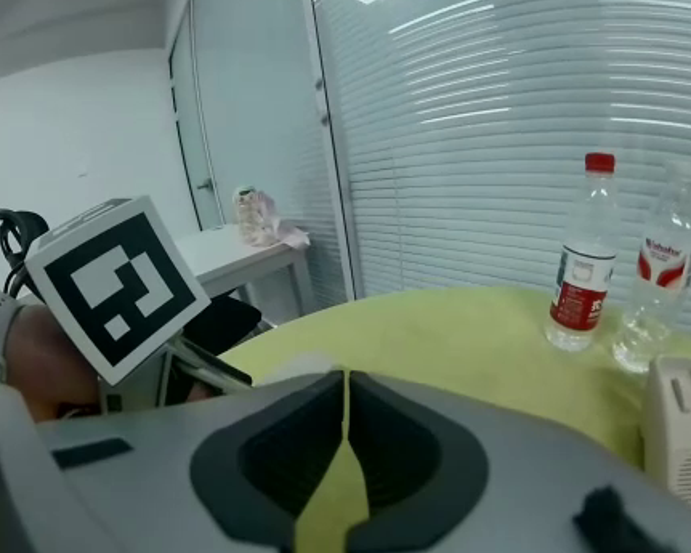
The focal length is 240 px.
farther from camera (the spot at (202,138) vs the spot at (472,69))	The spot at (202,138).
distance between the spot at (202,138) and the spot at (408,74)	1423 mm.
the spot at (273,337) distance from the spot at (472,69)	586 mm.
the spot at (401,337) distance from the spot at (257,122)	917 mm.
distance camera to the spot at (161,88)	1527 mm.
